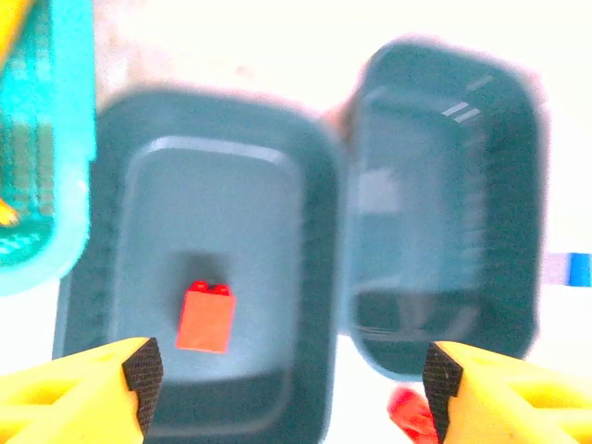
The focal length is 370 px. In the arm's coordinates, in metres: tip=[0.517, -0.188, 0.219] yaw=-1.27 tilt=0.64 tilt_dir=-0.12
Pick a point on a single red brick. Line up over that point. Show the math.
Single red brick: at (205, 316)
Spot straight below the gripper: (225, 303)
Error right in the image ≈ -0.012 m
Error up in the image ≈ -0.009 m
Image right, in the arm's axes = (cos(yaw), sin(yaw)) = (cos(-1.27), sin(-1.27)) = (0.296, -0.955)
Image up, in the arm's axes = (-sin(yaw), cos(yaw)) = (0.955, 0.296)
Move = error right · image right + error up · image up = -0.012 · (0.296, -0.955) + (-0.009) · (0.955, 0.296) = (-0.012, 0.009) m
New position = tip + move = (0.517, -0.188) + (-0.012, 0.009) = (0.505, -0.179) m
Distance to move = √((-0.012)² + 0.009²) = 0.015 m
Lined up before moving (within 0.02 m)? 0.015 < 0.02, so yes
